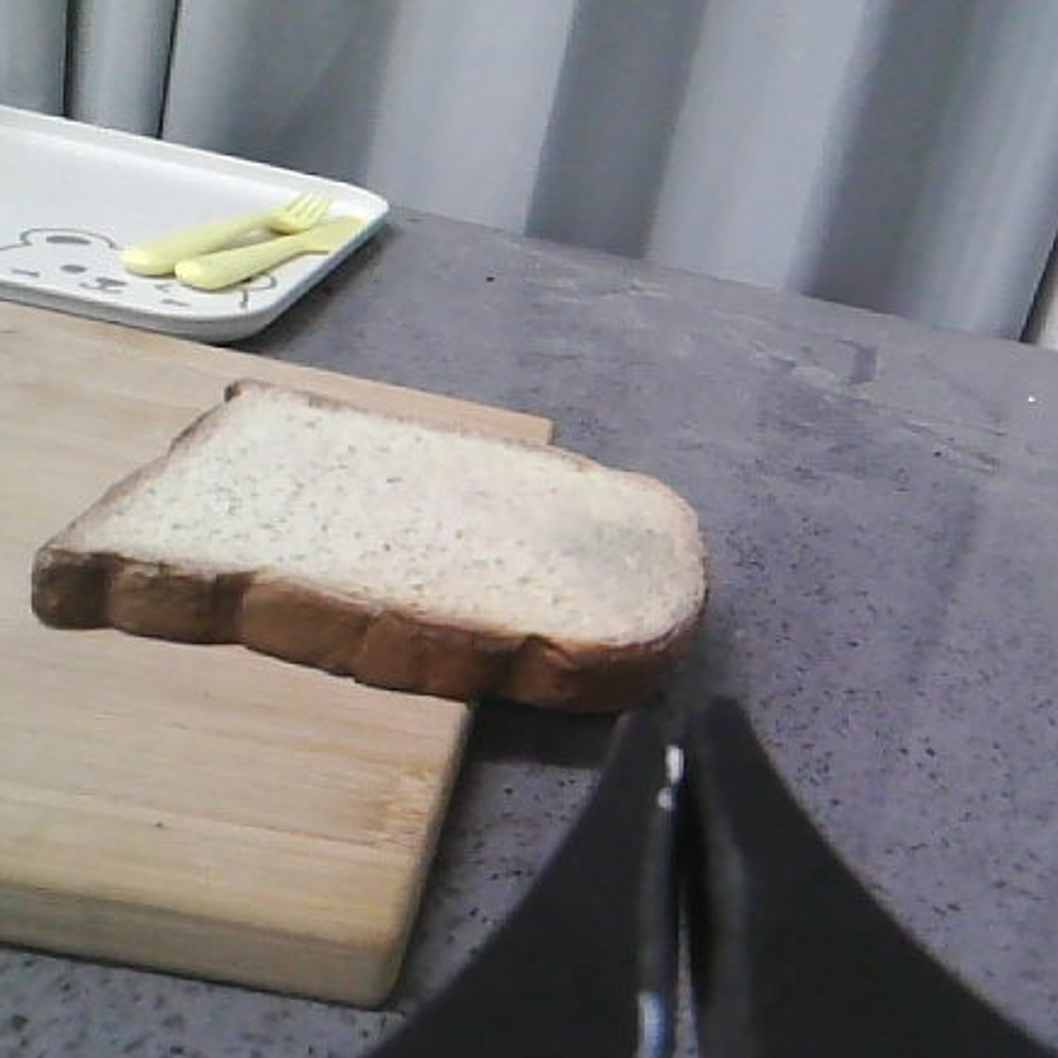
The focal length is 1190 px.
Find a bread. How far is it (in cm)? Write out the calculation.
Position in the image: (404, 555)
Edges: (106, 495), (702, 605)
Size in the image = √((702 - 106)² + (605 - 495)²) = 606 px
Physical size ≈ 13.6 cm
Distance = focal length · physical size / size in the image = 1190 · 13.6 / 606 = 26.7 cm
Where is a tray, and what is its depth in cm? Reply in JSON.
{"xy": [23, 203], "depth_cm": 54.6}
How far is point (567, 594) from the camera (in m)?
0.276
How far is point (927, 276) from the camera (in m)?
0.741
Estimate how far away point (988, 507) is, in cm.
47.7
